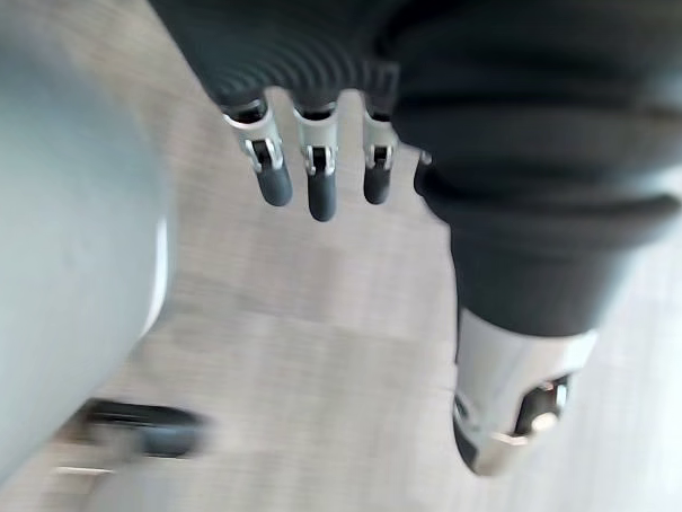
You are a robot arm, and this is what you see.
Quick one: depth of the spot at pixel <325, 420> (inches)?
The camera is 24.3 in from the spot at pixel <325, 420>.

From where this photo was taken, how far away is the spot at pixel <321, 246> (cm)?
Maybe 63.5 cm.

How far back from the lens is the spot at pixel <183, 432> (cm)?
Close to 52.7 cm.

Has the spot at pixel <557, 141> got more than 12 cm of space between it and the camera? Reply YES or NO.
NO

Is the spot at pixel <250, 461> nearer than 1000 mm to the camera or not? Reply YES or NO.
YES

